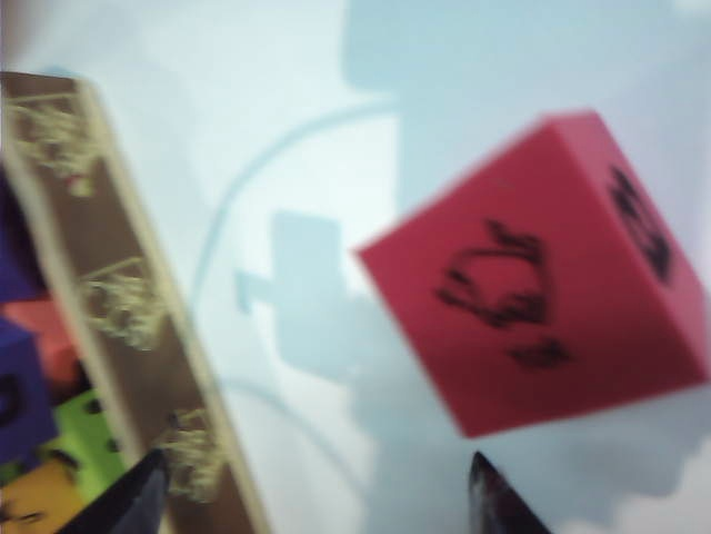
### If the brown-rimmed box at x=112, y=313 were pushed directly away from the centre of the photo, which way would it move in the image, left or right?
left

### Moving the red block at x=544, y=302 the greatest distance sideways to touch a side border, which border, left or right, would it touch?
left

